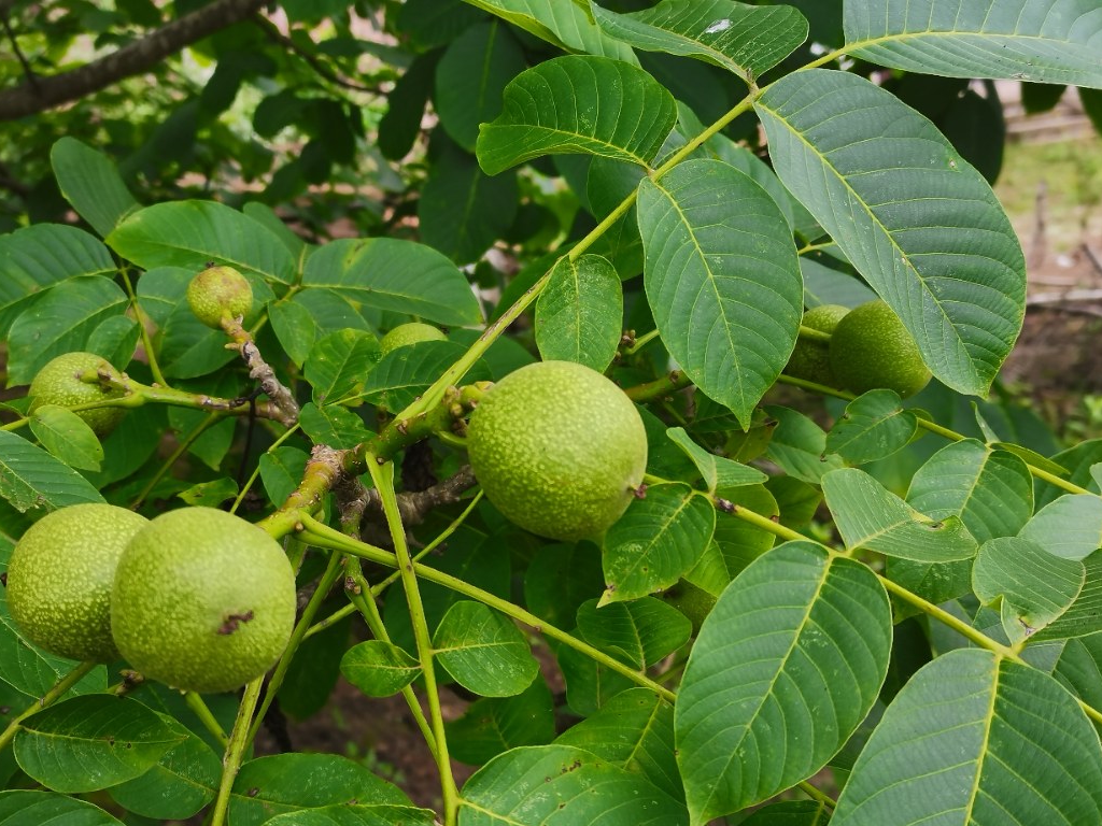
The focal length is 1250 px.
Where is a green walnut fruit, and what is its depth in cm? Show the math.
Location: (202, 600)
Opposite edges: (112, 613), (292, 588)
Size in pixels = sqrt((292 - 112)^2 + (613 - 588)^2) = 182 px
True size: about 4.3 cm
Distance = focal length * true size / size in pixels = 1250 * 4.3 / 182 = 29.5 cm
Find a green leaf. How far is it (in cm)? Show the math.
Location: (904, 217)
Opposite edges: (793, 74), (1008, 353)
Size in pixels = sqrt((1008 - 793)^2 + (353 - 74)^2) = 352 px
True size: about 9.8 cm
Distance = focal length * true size / size in pixels = 1250 * 9.8 / 352 = 34.8 cm
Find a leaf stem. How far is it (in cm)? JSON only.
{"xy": [975, 640], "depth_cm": 32.3}
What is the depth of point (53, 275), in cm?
49.5
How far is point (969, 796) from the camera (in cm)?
29.3
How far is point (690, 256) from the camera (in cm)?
35.8
